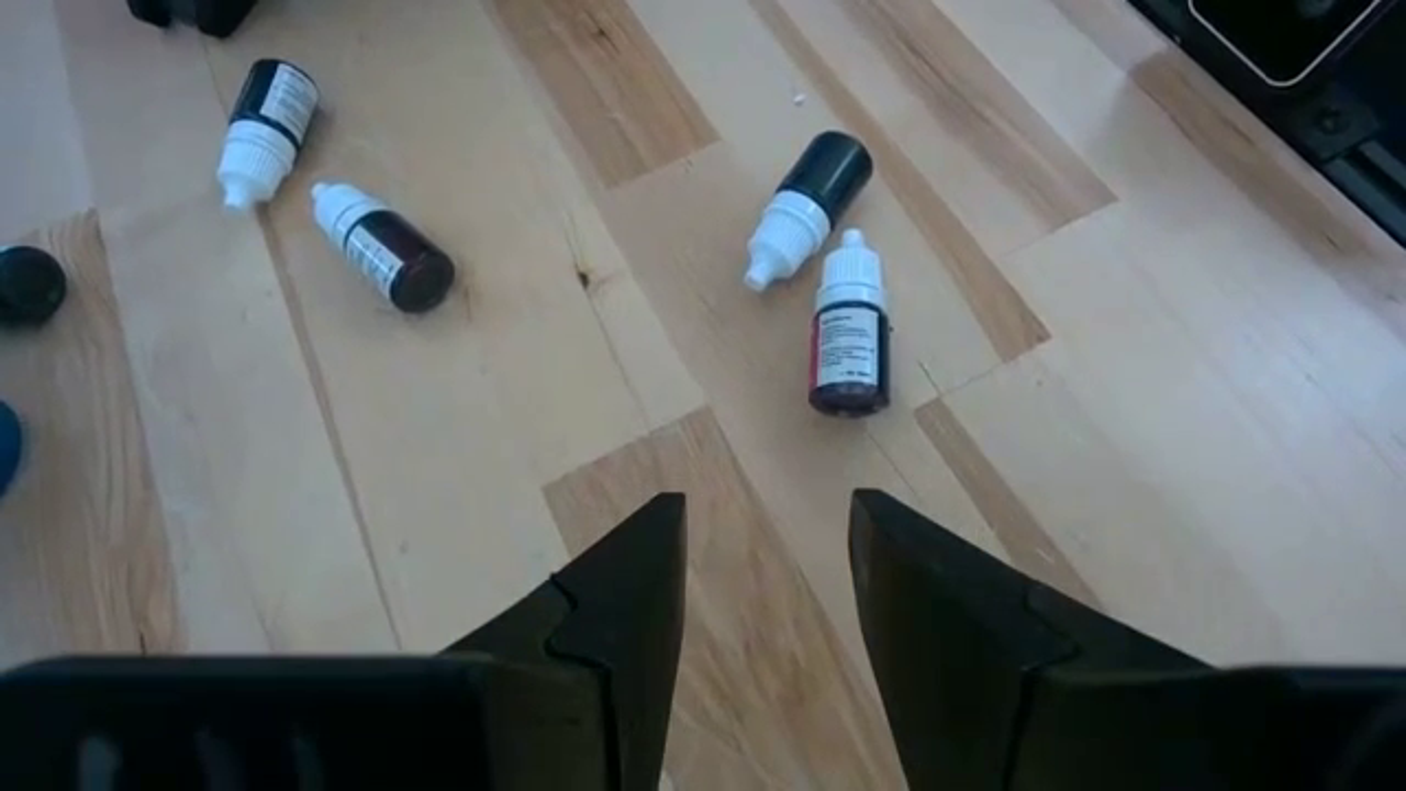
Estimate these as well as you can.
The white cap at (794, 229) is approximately 0.6 inches in width.
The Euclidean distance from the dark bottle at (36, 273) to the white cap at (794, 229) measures 8.1 inches.
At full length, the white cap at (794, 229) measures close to 1.0 inches.
